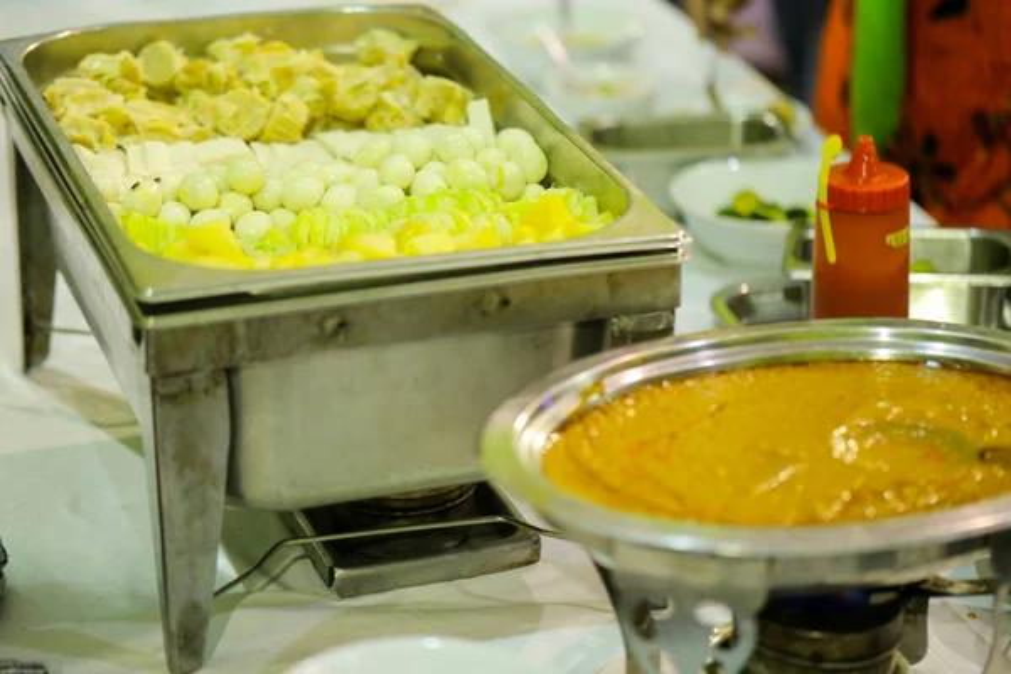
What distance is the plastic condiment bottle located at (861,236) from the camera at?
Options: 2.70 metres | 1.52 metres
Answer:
1.52 metres
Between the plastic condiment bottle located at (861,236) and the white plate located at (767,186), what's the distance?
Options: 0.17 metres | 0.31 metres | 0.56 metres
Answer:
0.56 metres
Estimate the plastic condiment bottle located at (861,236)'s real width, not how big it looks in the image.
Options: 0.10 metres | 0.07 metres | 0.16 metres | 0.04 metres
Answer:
0.07 metres
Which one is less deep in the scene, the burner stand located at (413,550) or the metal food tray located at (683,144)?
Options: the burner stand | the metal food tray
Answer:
the burner stand
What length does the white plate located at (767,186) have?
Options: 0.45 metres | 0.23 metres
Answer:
0.23 metres
